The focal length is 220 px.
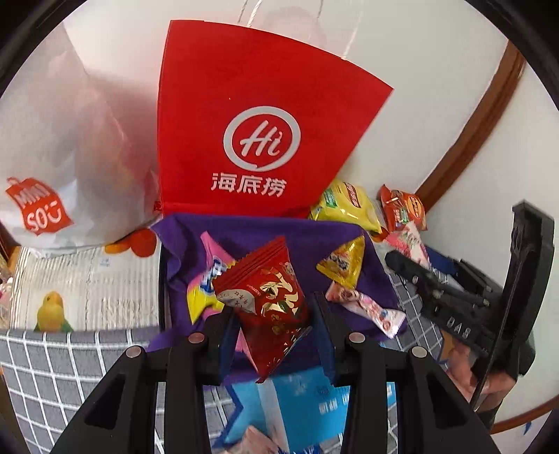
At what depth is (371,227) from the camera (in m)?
0.415

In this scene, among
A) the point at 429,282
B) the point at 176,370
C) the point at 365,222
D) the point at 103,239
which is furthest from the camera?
the point at 365,222

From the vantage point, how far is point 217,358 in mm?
68

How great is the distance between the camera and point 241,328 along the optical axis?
106mm

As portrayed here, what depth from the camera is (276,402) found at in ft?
0.519

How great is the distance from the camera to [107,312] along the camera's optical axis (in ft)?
0.627

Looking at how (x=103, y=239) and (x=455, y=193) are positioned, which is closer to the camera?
(x=103, y=239)

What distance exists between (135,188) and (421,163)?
658 mm

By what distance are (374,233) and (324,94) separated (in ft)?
1.150

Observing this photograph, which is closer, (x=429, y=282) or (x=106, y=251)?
(x=429, y=282)

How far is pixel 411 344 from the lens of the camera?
297 mm

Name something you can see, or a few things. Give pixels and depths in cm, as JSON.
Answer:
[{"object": "gold triangular packet", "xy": [344, 262], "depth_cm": 31.7}, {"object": "purple cloth box", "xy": [272, 227], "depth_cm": 32.0}, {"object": "blue pack", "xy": [304, 408], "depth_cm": 15.6}]

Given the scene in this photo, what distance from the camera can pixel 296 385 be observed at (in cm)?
16.9

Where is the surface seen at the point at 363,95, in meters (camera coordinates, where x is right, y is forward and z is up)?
(0.092, 0.171, 0.153)

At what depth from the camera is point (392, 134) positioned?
0.376m

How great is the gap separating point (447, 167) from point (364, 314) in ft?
1.746

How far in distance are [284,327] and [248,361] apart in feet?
0.472

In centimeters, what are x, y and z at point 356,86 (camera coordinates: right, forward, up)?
(8.2, 16.1, 15.7)
